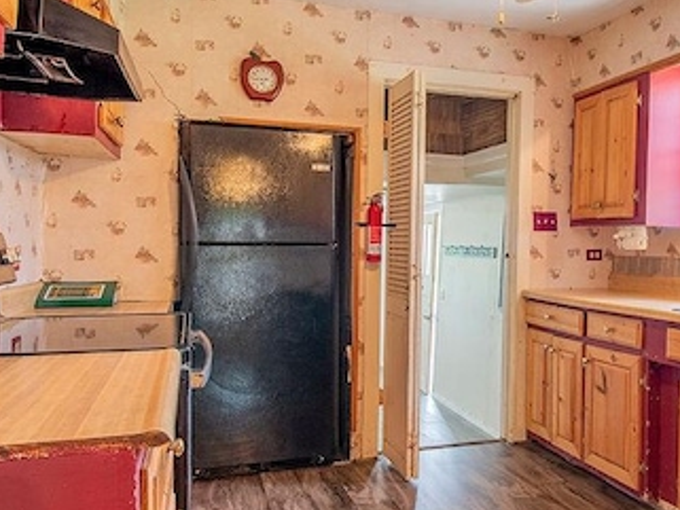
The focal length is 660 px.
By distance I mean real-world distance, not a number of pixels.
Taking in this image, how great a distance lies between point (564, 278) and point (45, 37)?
10.1 ft

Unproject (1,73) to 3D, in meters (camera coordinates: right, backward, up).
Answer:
(-0.85, -1.82, 0.46)

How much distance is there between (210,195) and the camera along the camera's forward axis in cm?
331

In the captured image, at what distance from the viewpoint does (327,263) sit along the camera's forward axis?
3.42 metres

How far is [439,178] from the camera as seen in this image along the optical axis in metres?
4.84

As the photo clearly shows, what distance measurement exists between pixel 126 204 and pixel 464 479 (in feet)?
6.88

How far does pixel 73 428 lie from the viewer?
952mm

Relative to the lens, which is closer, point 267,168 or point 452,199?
point 267,168

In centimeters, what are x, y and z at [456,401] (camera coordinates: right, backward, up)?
(84, -460, -104)

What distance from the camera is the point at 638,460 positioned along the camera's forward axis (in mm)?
2696

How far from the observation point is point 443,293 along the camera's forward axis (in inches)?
196

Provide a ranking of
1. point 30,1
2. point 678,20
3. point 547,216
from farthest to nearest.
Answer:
point 547,216 → point 678,20 → point 30,1

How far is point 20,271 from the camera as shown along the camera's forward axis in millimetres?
2755

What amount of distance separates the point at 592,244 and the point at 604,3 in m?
1.34

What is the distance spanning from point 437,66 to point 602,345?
1.78 m

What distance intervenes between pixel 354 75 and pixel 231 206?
0.97 metres

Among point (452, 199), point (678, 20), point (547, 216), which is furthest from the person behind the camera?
point (452, 199)

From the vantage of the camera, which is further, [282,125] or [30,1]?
[282,125]

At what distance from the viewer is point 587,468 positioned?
3074 millimetres

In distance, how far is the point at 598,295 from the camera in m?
3.38

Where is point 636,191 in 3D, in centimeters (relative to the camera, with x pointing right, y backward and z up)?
(150, -318, 32)

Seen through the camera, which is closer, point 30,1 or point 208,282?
point 30,1

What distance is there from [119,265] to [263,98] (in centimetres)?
108
